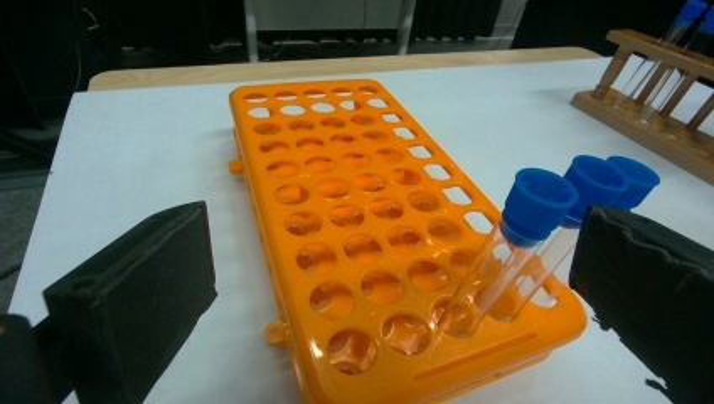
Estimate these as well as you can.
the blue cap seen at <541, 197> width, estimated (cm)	1.5
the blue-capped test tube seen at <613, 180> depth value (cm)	10.9
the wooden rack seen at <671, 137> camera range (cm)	37.2
